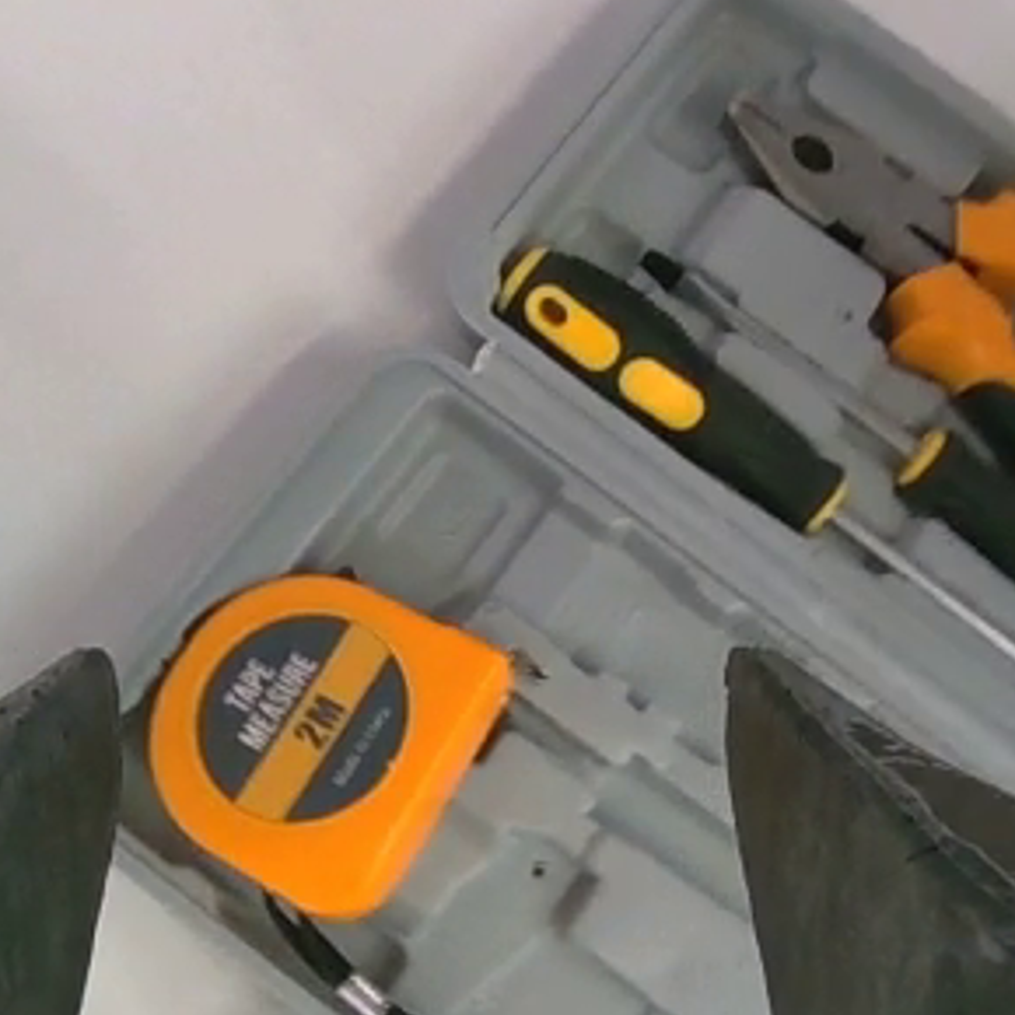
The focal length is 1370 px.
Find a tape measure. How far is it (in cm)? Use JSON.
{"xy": [327, 712], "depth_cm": 25.6}
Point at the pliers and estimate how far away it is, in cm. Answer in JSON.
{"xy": [964, 257], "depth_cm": 30.6}
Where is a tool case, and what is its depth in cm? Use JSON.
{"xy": [565, 929], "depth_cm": 27.1}
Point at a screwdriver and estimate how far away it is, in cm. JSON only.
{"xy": [614, 341], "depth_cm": 28.5}
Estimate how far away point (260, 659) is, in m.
0.26
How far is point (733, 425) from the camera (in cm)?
28.6
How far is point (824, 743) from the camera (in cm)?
11.4
